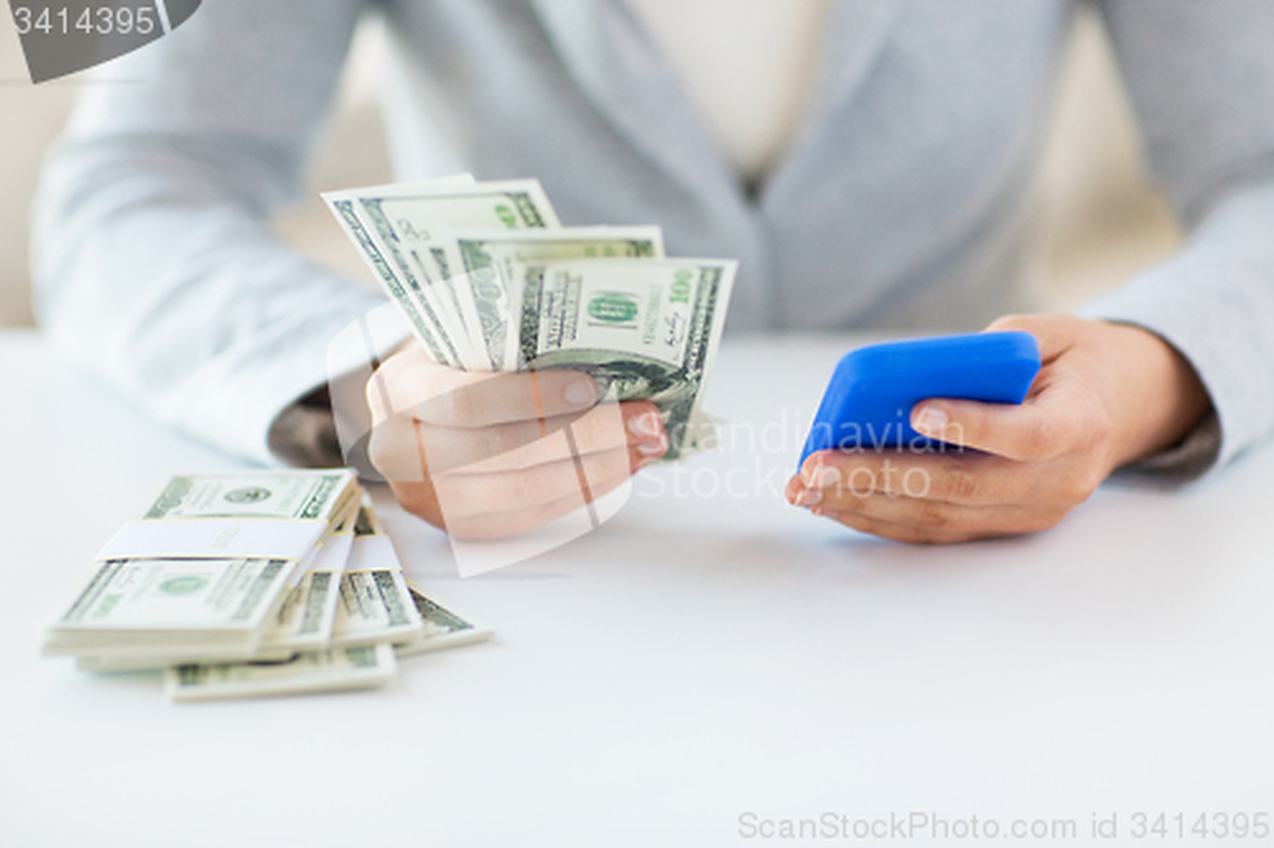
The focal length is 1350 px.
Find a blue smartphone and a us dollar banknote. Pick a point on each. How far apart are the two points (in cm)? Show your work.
Blue smartphone: pixel (913, 380), depth ≈ 42.8 cm
Us dollar banknote: pixel (498, 261), depth ≈ 44.0 cm
Offset in the image plane ≈ 13.9 cm
Depth offset = 44.0 − 42.8 = 1.2 cm
Total distance = √(offset in the image plane² + depth offset²) = √(13.9² + 1.2²) = 14.0 cm
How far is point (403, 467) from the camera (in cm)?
47.1
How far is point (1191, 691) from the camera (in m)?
0.394
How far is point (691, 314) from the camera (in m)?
0.454
